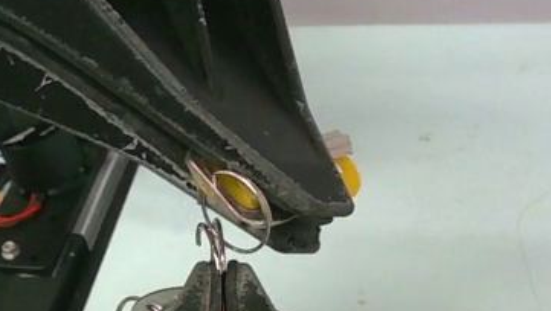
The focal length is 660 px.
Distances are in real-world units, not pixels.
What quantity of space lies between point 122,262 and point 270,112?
366 millimetres

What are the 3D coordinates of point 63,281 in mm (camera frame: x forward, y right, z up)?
(470, -157, -93)

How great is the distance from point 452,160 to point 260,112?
411mm

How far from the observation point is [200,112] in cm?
13.5

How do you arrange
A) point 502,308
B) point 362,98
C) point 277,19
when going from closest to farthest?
point 277,19 < point 502,308 < point 362,98

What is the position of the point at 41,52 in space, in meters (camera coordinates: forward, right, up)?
(0.136, -0.049, 0.022)

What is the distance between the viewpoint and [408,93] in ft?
1.962

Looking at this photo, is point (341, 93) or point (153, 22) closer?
point (153, 22)

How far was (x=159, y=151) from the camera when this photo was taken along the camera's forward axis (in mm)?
139

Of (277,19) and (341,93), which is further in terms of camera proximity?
(341,93)

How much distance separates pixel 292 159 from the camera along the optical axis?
0.460ft

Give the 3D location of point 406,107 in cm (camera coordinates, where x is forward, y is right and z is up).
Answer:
(58.4, 11.2, 4.1)

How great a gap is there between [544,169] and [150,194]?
1.014ft

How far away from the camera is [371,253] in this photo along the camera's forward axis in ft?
1.544

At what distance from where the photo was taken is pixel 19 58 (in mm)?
138

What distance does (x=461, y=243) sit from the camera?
0.471 meters

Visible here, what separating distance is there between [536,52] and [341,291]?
318mm

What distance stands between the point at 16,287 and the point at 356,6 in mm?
480

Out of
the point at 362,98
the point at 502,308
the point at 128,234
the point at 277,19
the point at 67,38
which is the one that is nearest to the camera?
the point at 67,38

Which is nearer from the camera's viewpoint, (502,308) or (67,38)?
(67,38)

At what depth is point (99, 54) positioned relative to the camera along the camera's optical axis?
0.436 feet

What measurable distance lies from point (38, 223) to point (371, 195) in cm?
26.2

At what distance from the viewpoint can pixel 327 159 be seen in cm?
14.8
